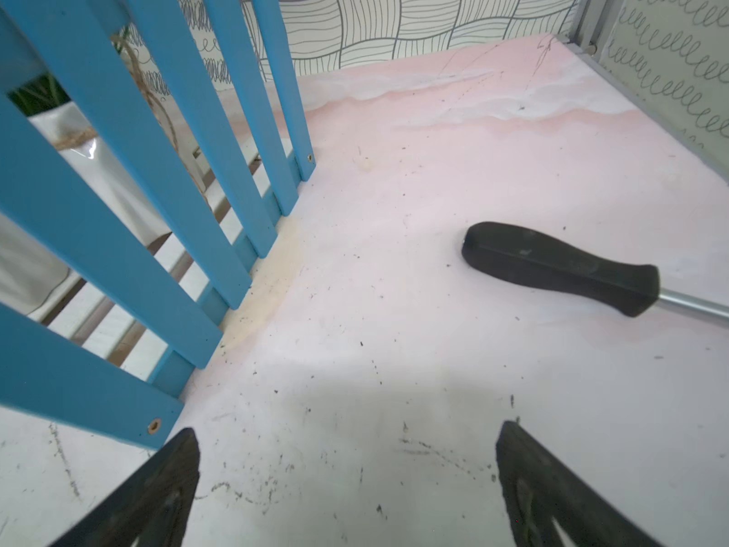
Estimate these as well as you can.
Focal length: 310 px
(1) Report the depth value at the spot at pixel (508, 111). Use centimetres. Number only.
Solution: 27.4
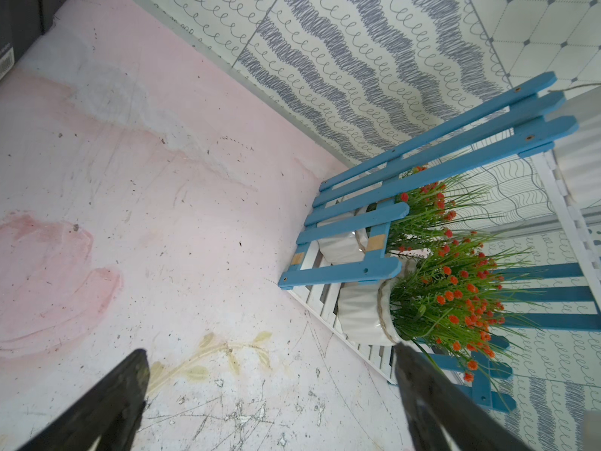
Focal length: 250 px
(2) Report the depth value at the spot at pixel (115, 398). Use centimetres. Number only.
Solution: 7.0
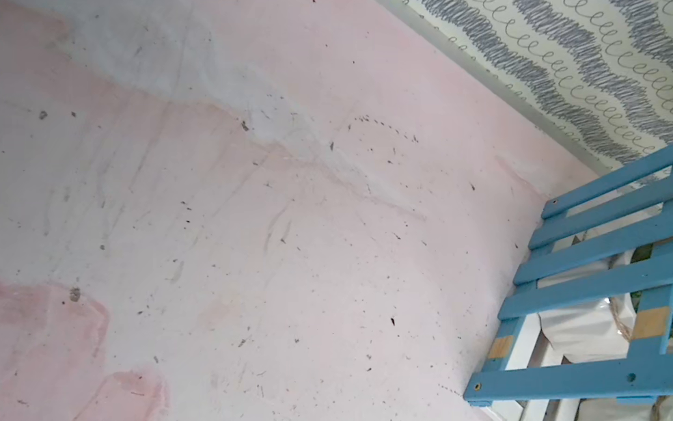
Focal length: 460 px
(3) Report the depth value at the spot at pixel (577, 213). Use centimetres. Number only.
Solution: 38.7
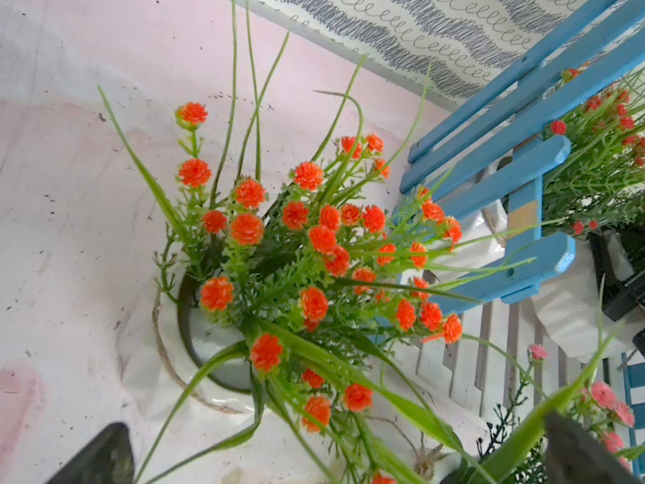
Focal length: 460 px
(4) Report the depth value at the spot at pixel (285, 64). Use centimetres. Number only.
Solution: 40.4
